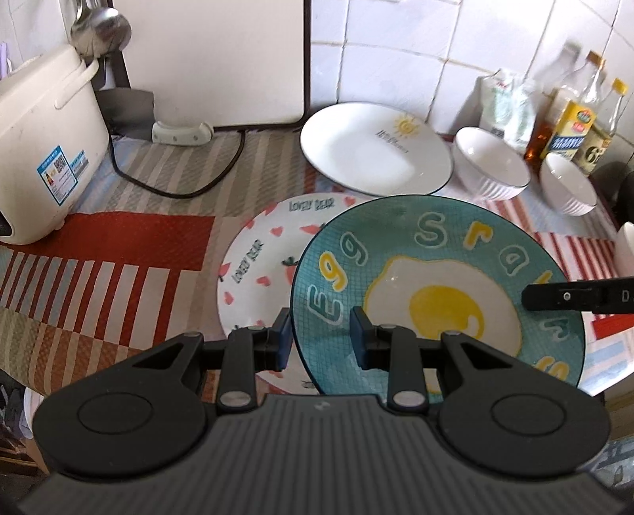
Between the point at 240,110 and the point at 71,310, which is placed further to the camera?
the point at 240,110

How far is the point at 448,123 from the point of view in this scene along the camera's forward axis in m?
0.438

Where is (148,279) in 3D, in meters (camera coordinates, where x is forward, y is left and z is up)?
(0.270, 0.178, -0.037)

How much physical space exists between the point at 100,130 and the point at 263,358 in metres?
0.446

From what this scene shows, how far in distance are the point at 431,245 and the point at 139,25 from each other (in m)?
0.441

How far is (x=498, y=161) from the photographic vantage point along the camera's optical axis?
360 millimetres

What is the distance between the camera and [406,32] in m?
0.316

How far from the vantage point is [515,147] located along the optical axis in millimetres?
392

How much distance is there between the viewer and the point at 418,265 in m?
0.199

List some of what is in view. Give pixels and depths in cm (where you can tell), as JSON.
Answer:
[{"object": "white cutting board", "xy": [214, 59], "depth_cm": 31.7}, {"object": "cream rice cooker", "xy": [44, 146]}, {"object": "teal plate", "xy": [435, 278], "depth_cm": 19.3}, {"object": "white sun plate", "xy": [368, 146], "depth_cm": 39.5}]

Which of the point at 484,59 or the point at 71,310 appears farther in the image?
the point at 484,59

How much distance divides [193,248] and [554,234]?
0.488 meters

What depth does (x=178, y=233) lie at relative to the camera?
11.96 inches

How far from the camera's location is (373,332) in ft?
0.369

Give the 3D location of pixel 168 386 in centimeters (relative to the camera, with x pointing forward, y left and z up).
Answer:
(6.0, 3.7, -3.5)

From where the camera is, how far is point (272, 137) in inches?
15.80

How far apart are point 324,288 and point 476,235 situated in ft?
0.423

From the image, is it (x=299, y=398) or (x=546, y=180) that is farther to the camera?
(x=546, y=180)
